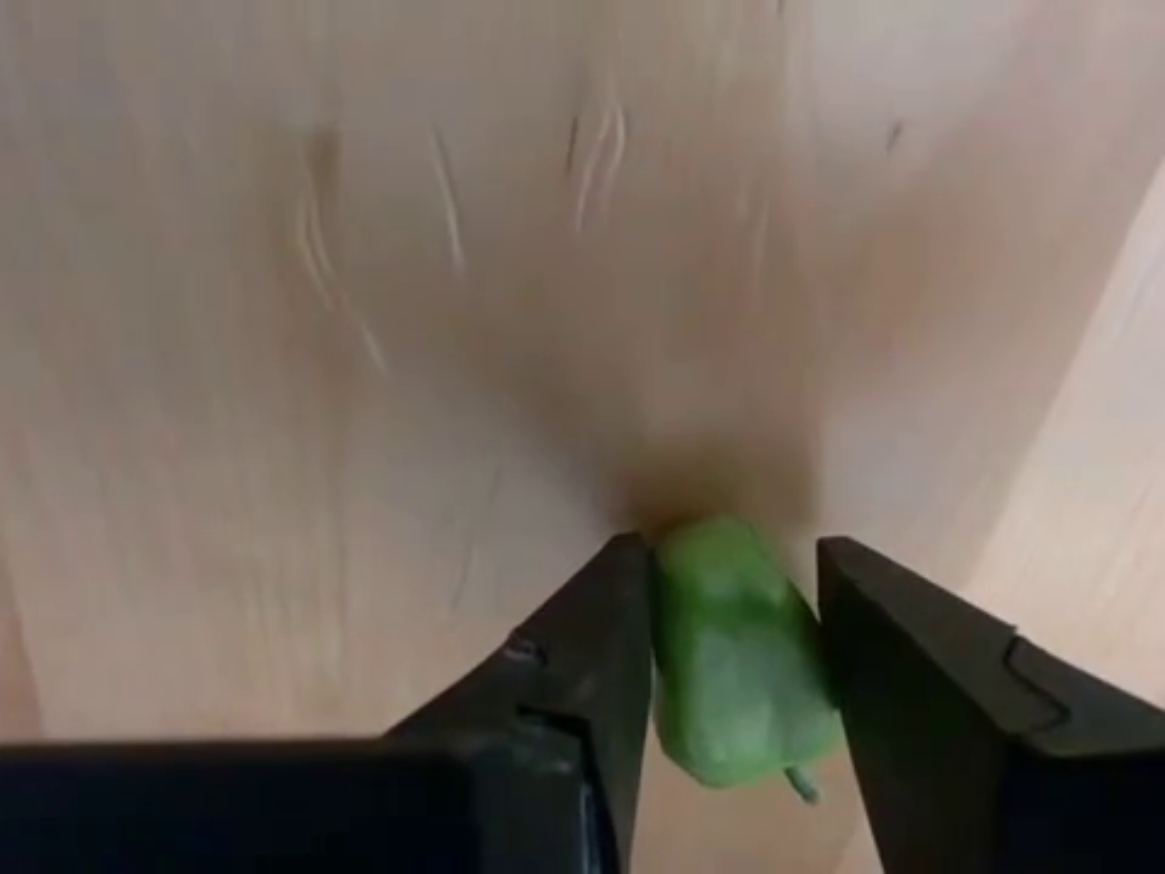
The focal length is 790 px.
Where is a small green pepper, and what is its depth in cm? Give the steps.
Pixel: (743, 700)
Edges: (741, 522), (749, 779)
Size in the image = sqrt((749 - 741)^2 + (779 - 522)^2) = 257 px
True size ≈ 3.4 cm
Distance from the camera = focal length * true size / size in the image = 790 * 3.4 / 257 = 10.5 cm
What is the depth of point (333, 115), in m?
0.09
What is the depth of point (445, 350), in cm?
10.0
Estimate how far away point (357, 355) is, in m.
0.10
